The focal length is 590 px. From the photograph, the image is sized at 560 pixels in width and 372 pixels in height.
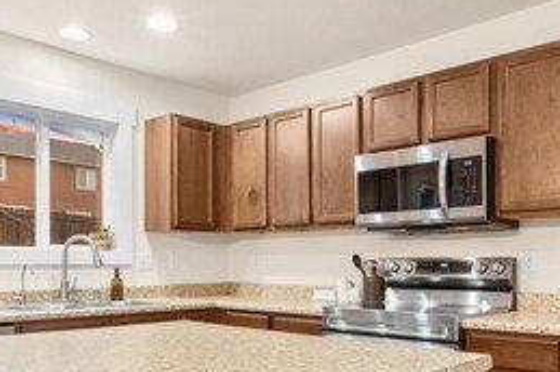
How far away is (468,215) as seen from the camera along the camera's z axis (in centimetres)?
306

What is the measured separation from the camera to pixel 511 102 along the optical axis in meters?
3.01

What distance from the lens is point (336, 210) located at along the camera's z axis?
383cm

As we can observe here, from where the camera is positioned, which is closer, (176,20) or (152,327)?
(152,327)

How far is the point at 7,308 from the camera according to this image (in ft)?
10.9

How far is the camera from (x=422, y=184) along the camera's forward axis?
3.31m

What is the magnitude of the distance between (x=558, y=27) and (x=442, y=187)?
105cm

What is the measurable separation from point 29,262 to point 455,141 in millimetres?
2635

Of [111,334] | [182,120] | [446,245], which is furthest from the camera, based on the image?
[182,120]

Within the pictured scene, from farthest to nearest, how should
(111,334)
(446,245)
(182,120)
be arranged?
(182,120), (446,245), (111,334)

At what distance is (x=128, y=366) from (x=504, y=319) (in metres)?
2.00

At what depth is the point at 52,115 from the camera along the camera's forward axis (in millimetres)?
4047

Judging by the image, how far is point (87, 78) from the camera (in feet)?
13.8

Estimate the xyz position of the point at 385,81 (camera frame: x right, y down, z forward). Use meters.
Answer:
(0.72, -0.68, 4.09)

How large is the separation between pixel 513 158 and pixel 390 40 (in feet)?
4.21

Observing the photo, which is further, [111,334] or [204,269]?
[204,269]

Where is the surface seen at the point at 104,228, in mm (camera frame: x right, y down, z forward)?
(-1212, 316, 4183)

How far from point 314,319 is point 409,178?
981 millimetres

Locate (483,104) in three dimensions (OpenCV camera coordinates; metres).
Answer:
(1.06, -0.40, 3.13)

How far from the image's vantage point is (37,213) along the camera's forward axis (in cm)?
389

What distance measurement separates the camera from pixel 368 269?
376cm

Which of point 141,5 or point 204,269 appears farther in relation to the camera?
point 204,269

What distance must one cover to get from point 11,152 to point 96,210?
67 centimetres
